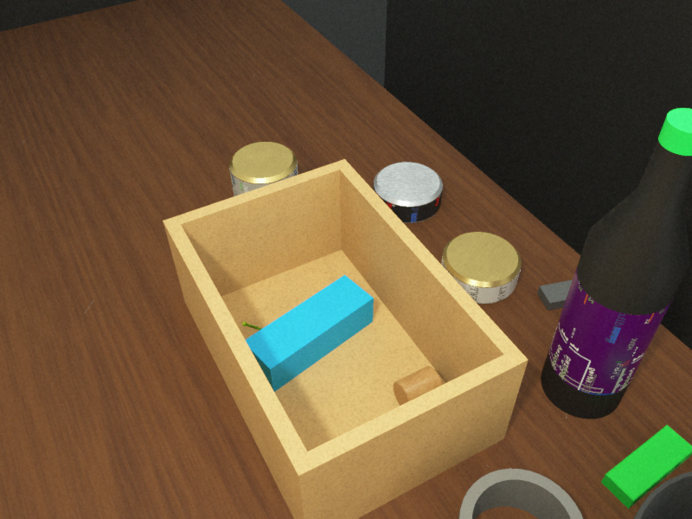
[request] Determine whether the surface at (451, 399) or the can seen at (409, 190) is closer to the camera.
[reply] the surface at (451, 399)
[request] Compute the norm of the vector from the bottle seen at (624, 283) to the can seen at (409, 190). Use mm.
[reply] 349mm
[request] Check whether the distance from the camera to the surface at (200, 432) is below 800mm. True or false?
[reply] true
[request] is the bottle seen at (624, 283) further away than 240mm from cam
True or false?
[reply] true
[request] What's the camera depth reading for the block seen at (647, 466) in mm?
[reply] 570mm
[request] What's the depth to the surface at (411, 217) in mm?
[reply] 804mm
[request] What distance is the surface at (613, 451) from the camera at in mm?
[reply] 599mm
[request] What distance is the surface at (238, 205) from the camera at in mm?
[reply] 660mm
